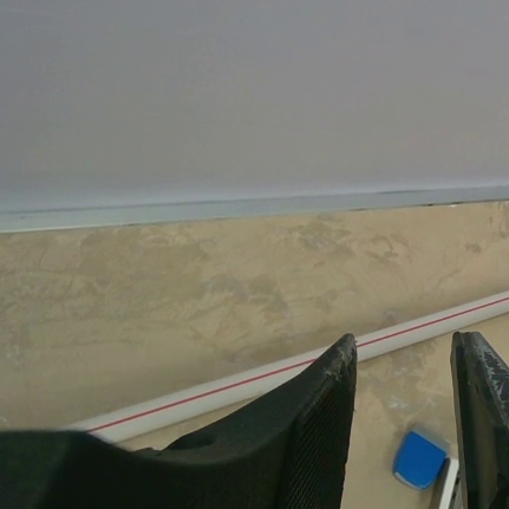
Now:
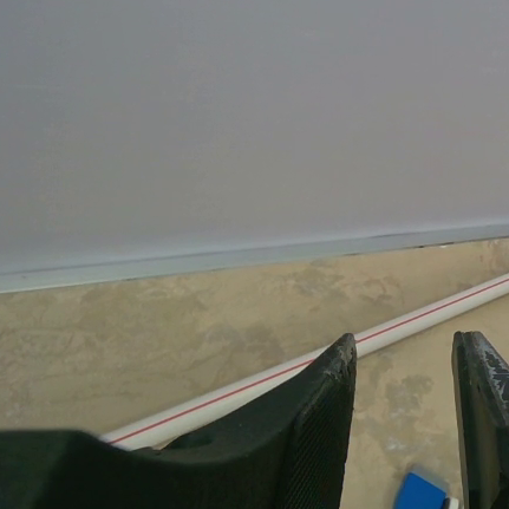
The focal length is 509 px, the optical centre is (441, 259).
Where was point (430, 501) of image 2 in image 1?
[430, 460]
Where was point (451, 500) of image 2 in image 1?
[452, 460]
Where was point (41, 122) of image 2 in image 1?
[37, 52]
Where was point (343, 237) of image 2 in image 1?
[350, 192]
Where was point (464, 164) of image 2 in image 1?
[479, 121]
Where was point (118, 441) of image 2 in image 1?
[119, 387]
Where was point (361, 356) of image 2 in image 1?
[366, 313]
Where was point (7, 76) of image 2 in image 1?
out of view
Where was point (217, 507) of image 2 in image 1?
on the gripper
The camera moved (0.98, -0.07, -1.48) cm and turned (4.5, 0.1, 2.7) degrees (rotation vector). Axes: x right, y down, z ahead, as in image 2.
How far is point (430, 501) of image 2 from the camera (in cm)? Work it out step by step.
Match in image 1: (430, 460)
Lens distortion: small
Corrected for the turn = (430, 460) rotated by (-4.5, -0.1, -2.7) degrees = (439, 508)
Disparity in x = 439 − 430 = 9 px, too small to triangulate
Estimated depth ≈ 48.8 cm
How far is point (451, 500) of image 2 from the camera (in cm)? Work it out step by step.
Match in image 1: (452, 460)
Lens distortion: small
Corrected for the turn = (452, 460) rotated by (-4.5, -0.1, -2.7) degrees = (462, 507)
Disparity in x = 462 − 451 = 11 px
Pixels from centre = 462 − 441 = 21 px
Depth = (focal length × move right − pixels from centre × move ahead) ÷ disparity = (509 × 0.98 − 21 × (-1.48)) ÷ 11 = (498.82 − (-31.08)) ÷ 11 = 529.9 ÷ 11 = 48.2 cm
